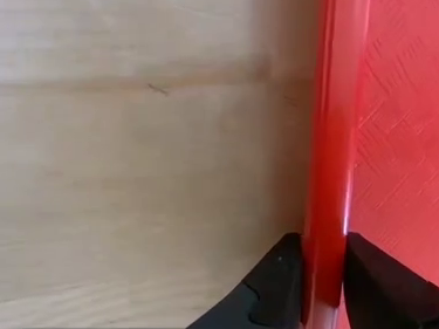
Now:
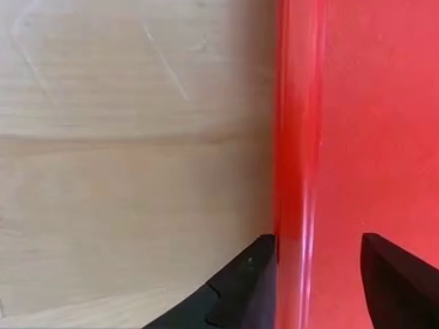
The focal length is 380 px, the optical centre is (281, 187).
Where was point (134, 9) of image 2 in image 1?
out of view
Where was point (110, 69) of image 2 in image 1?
out of view
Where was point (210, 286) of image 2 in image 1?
on the gripper
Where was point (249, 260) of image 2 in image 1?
on the gripper
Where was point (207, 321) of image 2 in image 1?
on the gripper
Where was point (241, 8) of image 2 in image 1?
out of view
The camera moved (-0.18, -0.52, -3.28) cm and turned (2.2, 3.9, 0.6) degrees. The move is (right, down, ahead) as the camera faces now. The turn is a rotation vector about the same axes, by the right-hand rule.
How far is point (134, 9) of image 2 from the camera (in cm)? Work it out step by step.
Same point in image 1: out of view, so can't triangulate
Depth ≈ 9.8 cm
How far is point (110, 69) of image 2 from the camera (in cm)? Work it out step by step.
Same point in image 1: out of view, so can't triangulate
Depth ≈ 10.0 cm
